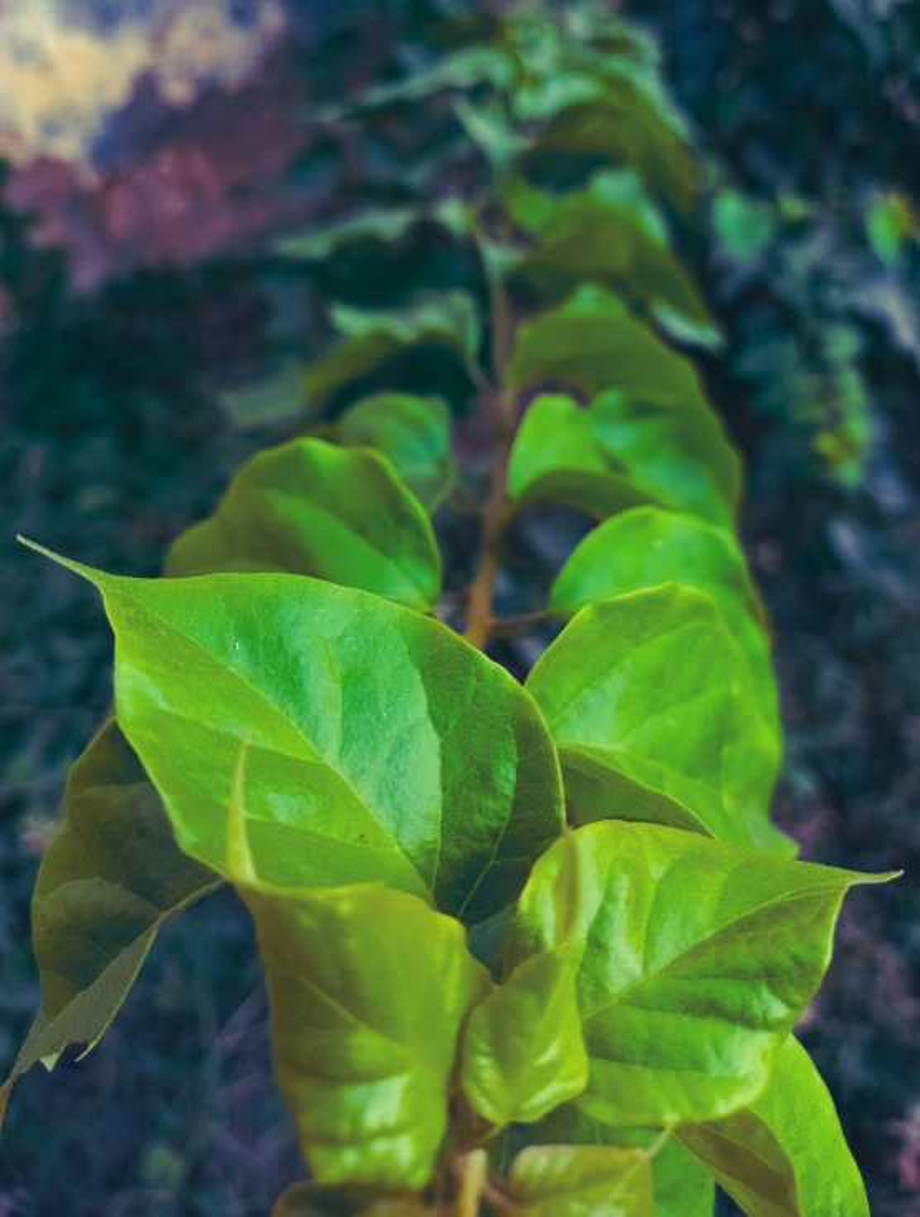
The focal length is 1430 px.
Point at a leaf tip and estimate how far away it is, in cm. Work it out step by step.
Position in the image: (58, 558)
Endpoints: (17, 537), (95, 578)
Size in pixels = √((95 - 17)² + (578 - 537)²) = 88 px
Actual size ≈ 1.0 cm
Depth = focal length · actual size / size in pixels = 1430 · 1.0 / 88 = 16.2 cm
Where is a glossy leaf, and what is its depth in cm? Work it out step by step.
Position in the image: (333, 737)
Endpoints: (65, 563), (551, 836)
Size in pixels = √((551 - 65)² + (836 - 563)²) = 557 px
Actual size ≈ 7.1 cm
Depth = focal length · actual size / size in pixels = 1430 · 7.1 / 557 = 18.2 cm
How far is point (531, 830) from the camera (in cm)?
18.8
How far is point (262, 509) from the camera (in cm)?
25.2
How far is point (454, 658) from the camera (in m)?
0.187
